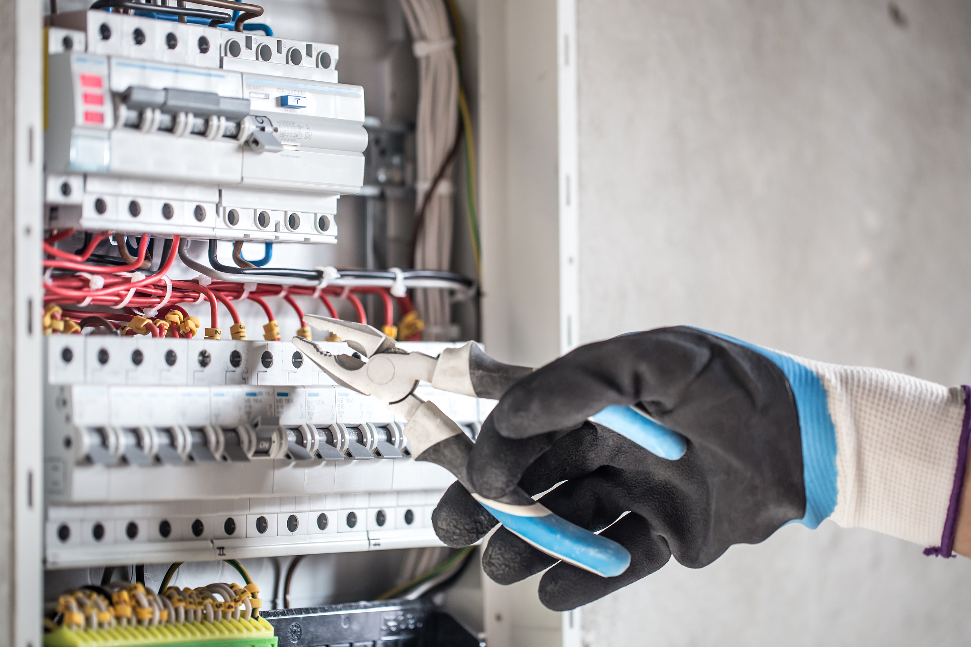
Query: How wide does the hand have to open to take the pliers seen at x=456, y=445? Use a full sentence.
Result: Width-wise, the pliers seen at x=456, y=445 comes in at 5.6 cm.
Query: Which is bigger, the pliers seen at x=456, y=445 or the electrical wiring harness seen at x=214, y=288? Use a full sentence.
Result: Comparing the real dimensions of the electrical wiring harness seen at x=214, y=288 and the pliers seen at x=456, y=445, the bigger is the electrical wiring harness.
